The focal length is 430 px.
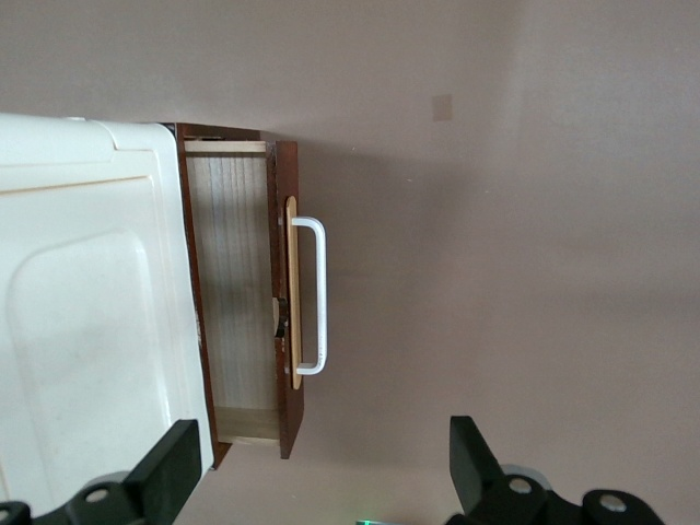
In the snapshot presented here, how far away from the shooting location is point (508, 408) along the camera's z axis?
0.62 meters

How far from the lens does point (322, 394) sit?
0.65 meters

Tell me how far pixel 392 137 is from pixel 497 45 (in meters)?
0.15

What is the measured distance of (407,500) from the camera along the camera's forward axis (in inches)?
27.31

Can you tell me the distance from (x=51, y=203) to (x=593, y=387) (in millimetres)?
654

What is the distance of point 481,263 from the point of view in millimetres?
561

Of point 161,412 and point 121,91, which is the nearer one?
point 161,412

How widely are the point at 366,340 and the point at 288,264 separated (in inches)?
9.60

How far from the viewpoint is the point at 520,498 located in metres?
0.10

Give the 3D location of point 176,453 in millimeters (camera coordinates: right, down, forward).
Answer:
(-53, 55, 126)

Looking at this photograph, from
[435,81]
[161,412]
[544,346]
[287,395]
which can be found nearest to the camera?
[161,412]

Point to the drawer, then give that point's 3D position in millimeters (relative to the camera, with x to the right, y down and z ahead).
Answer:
[242,295], at (-116, 28, 442)

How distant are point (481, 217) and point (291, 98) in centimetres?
28.3

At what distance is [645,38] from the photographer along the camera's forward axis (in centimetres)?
46.5

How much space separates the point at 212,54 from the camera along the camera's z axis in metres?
0.52

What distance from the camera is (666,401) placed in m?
0.59

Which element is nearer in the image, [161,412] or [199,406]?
[161,412]

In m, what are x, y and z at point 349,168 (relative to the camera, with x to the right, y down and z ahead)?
(-0.005, -0.128, 0.545)
